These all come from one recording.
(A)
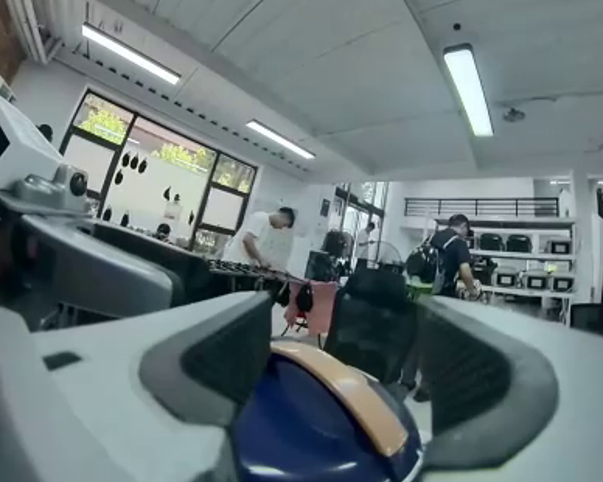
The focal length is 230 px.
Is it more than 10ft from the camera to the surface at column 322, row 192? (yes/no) yes
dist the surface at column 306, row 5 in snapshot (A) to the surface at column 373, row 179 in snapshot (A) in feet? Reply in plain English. Straight-line distance, the surface at column 306, row 5 in snapshot (A) to the surface at column 373, row 179 in snapshot (A): 10.4ft.
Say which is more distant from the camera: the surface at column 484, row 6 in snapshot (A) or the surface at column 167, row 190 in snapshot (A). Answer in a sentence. From the camera's viewpoint, the farther of the surface at column 484, row 6 in snapshot (A) and the surface at column 167, row 190 in snapshot (A) is the surface at column 167, row 190 in snapshot (A).
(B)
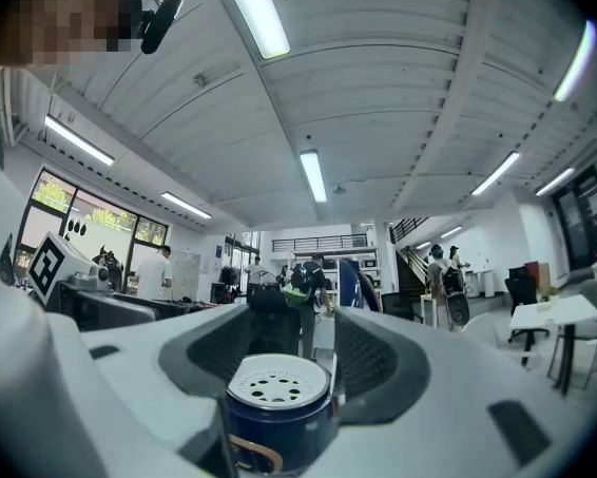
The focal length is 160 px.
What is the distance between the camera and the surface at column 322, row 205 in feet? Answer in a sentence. The z-distance from the camera to the surface at column 322, row 205 is 11.0ft.
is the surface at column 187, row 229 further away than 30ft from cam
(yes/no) no
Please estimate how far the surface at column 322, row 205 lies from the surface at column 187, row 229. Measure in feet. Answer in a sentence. The Euclidean distance from the surface at column 322, row 205 to the surface at column 187, row 229 measures 12.2ft.
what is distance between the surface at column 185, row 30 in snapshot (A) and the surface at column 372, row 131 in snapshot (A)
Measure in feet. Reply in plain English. Straight-line distance, the surface at column 185, row 30 in snapshot (A) to the surface at column 372, row 131 in snapshot (A): 7.9ft.
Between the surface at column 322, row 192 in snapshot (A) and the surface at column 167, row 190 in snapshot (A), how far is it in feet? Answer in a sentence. The vector from the surface at column 167, row 190 in snapshot (A) to the surface at column 322, row 192 in snapshot (A) has a length of 10.7ft.
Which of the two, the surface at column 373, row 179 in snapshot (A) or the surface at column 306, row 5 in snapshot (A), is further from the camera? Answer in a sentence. Of the two, the surface at column 373, row 179 in snapshot (A) and the surface at column 306, row 5 in snapshot (A), the farther is the surface at column 373, row 179 in snapshot (A).
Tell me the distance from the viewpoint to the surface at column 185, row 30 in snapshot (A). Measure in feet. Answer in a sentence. From the lens, the surface at column 185, row 30 in snapshot (A) is about 5.1ft away.
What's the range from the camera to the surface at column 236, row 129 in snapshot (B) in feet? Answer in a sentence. The surface at column 236, row 129 in snapshot (B) appears at a camera distance of 4.8ft.
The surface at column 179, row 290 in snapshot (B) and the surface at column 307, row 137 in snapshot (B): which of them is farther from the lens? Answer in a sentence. Ranking the surface at column 179, row 290 in snapshot (B) and the surface at column 307, row 137 in snapshot (B) by depth, the farther comes out as the surface at column 179, row 290 in snapshot (B).
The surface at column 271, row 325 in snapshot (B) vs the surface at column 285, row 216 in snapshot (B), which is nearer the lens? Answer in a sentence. Between the surface at column 271, row 325 in snapshot (B) and the surface at column 285, row 216 in snapshot (B), the one that comes first in depth is the surface at column 271, row 325 in snapshot (B).
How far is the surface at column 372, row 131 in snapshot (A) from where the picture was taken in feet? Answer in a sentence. From where the picture was taken, the surface at column 372, row 131 in snapshot (A) is about 8.8ft away.
